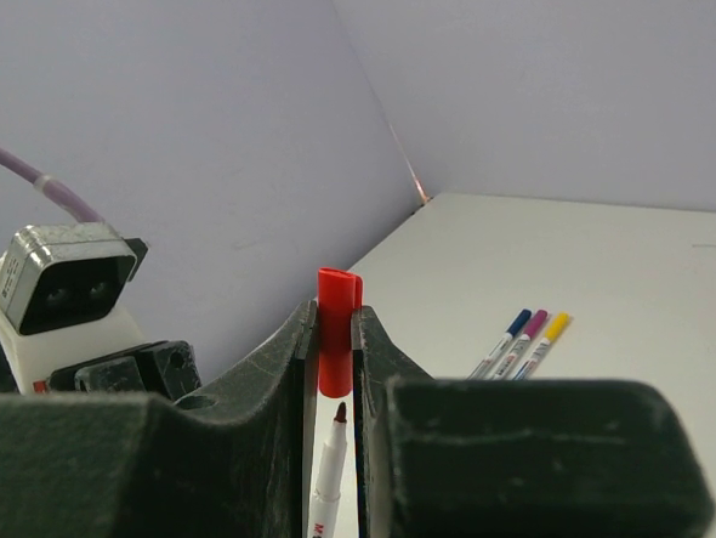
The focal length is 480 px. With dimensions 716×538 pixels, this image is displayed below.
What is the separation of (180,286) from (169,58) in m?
0.340

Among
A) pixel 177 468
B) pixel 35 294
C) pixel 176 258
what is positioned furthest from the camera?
pixel 176 258

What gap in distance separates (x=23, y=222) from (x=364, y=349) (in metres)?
0.683

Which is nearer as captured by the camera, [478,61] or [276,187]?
[478,61]

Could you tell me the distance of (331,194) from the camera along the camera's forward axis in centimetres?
88.4

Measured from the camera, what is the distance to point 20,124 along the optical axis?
1.956ft

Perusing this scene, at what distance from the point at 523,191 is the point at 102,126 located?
65.4cm

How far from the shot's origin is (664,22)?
49.5cm

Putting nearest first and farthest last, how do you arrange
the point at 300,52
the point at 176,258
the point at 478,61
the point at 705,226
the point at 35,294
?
1. the point at 35,294
2. the point at 705,226
3. the point at 478,61
4. the point at 176,258
5. the point at 300,52

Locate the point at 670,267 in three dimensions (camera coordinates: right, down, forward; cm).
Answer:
(35.9, -0.1, 54.4)

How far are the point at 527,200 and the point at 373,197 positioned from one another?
29.3cm

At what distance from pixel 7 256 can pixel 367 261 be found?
69.7 centimetres

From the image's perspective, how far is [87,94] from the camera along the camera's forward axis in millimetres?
632

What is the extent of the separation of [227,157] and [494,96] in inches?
16.78

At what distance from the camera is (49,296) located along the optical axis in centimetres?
18.7

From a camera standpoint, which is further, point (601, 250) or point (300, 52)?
point (300, 52)

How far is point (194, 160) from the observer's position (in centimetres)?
73.1

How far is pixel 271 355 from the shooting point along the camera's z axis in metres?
0.101

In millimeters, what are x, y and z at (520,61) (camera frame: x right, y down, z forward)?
(223, -285, 645)

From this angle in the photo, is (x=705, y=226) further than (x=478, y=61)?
No

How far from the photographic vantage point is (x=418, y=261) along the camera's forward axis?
2.589 feet

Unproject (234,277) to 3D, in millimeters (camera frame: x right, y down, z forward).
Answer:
(-208, 14, 805)

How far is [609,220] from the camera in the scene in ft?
2.163
